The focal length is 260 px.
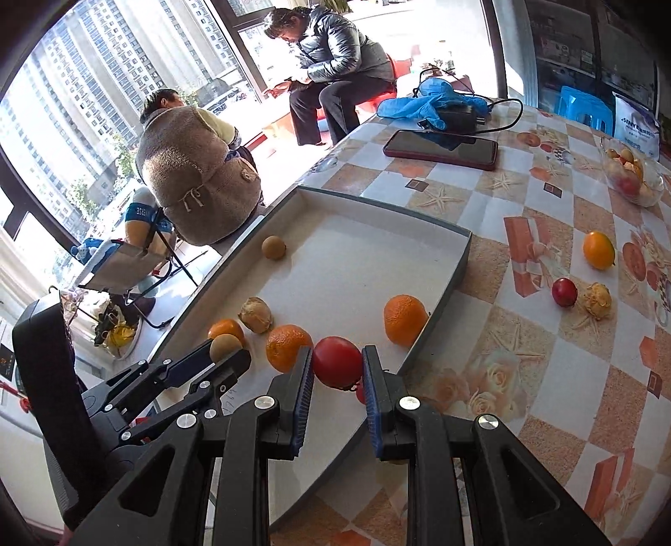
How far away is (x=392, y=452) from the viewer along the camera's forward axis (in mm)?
63

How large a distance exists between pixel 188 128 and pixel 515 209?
933 mm

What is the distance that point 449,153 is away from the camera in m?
0.287

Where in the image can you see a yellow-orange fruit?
(599, 250)

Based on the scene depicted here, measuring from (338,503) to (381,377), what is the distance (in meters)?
0.130

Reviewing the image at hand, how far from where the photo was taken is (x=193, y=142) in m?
0.671

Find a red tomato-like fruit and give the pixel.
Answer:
[338, 362]

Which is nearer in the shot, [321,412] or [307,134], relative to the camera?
[321,412]

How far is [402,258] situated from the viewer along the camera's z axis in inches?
9.06

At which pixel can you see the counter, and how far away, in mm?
(495, 277), 191 mm

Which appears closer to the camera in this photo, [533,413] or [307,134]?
[533,413]

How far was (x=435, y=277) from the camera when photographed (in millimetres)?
209

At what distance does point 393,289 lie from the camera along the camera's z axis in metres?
0.216

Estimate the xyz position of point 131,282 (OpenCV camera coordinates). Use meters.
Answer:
(-0.944, -0.022, 0.902)

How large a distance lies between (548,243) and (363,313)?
19.4 cm

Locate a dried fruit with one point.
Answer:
(598, 300)

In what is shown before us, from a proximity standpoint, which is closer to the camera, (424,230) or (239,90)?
(424,230)

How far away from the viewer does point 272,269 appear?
0.896ft

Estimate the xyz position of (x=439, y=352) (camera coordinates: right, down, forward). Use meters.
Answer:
(0.075, 0.048, 0.178)

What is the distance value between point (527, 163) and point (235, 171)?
0.887 metres

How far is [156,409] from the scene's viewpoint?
0.612 ft
